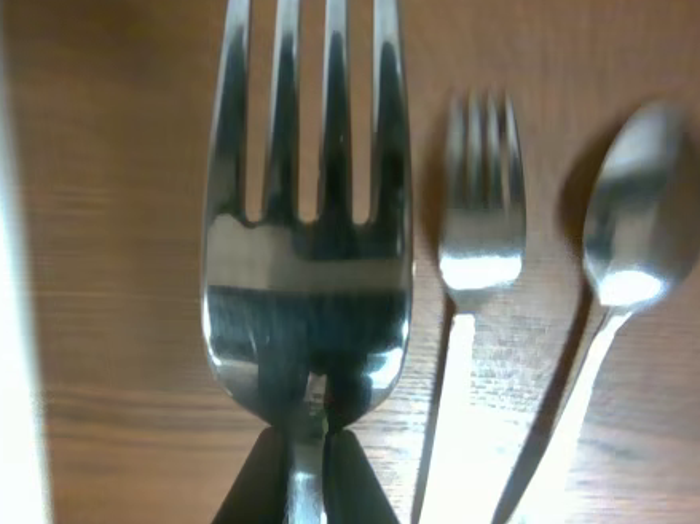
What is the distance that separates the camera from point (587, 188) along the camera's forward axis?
0.627 feet

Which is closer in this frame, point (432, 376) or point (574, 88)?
point (574, 88)

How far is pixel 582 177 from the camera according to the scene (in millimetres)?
189

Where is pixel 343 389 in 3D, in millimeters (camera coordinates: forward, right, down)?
(86, -1, 21)

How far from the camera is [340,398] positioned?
8.7 cm

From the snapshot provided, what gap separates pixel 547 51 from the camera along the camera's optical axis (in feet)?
0.571

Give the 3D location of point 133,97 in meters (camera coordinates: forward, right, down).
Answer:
(0.167, -0.073, -0.055)

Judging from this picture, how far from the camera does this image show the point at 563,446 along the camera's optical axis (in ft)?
0.752

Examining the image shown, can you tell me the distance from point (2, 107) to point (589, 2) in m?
0.195

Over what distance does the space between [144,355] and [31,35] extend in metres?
0.121

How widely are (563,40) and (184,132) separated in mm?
129

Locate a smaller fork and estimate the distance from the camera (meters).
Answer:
(477,218), 0.190 meters

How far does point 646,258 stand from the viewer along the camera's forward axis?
7.84 inches

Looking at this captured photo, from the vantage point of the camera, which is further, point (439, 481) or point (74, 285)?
point (439, 481)

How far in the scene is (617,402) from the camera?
0.224 meters

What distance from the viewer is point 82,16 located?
0.518 ft

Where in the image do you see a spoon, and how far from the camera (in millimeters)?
(637, 203), 194 millimeters
